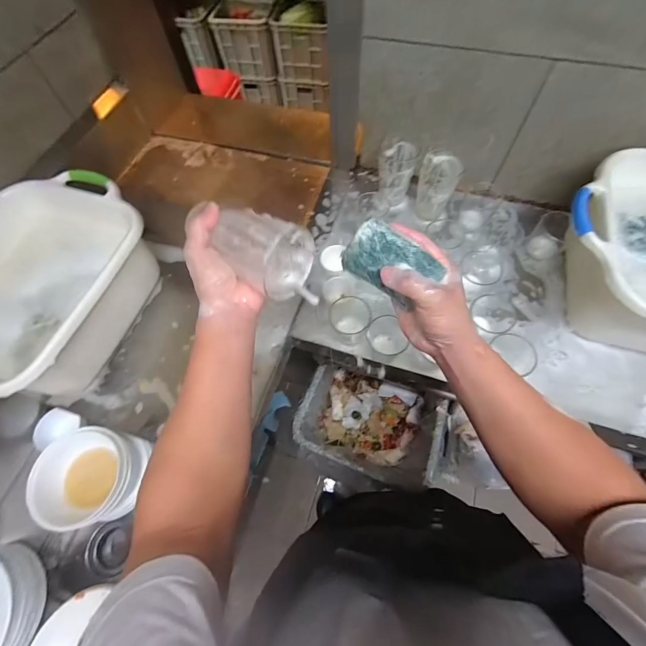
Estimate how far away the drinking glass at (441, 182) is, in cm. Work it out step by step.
Edges: (447, 153), (424, 221)
Real size ≈ 16.5 cm
Size in the image = √((447 - 424)² + (221 - 153)²) = 72 px
Focal length ≈ 330 px
Distance from the camera = focal length · real size / size in the image = 330 · 16.5 / 72 = 75.6 cm
